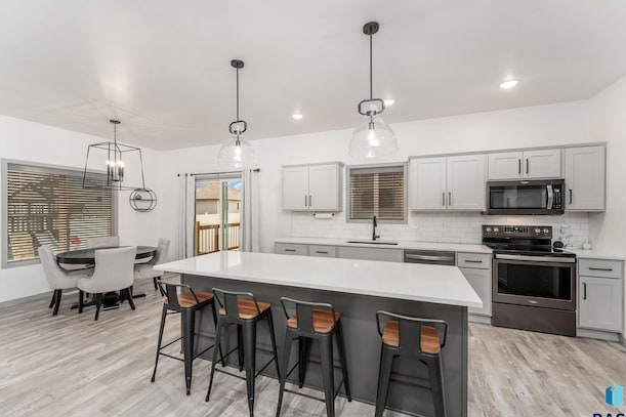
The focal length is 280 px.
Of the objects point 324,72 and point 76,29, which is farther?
point 324,72

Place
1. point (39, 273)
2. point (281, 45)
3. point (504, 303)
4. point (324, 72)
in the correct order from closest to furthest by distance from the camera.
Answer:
point (281, 45) → point (324, 72) → point (504, 303) → point (39, 273)

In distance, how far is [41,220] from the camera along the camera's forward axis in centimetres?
449

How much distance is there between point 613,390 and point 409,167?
2.94 meters

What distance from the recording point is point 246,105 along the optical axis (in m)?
3.70

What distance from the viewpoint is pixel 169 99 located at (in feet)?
11.5

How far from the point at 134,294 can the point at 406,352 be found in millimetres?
4663

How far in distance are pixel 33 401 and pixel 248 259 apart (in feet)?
6.14

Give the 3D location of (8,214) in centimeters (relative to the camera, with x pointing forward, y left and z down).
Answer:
(411, 444, 9)

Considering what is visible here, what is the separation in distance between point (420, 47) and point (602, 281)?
3.12m

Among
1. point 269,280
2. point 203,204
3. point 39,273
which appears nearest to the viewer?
point 269,280

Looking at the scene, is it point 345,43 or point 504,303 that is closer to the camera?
point 345,43

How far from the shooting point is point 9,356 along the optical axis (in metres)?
2.73

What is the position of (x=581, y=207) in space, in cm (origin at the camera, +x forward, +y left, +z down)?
(334, -312, -1)

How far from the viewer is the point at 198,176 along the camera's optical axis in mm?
6080

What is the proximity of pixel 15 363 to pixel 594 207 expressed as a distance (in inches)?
244

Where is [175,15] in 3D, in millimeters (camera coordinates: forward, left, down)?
(2020, 975, -1365)

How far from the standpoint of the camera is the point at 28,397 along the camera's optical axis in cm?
215

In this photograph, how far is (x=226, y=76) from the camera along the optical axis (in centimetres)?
292

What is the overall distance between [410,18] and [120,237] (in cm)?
605

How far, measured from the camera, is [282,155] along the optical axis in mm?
5283

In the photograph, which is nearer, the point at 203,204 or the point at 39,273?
the point at 39,273

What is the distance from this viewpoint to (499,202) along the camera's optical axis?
144 inches
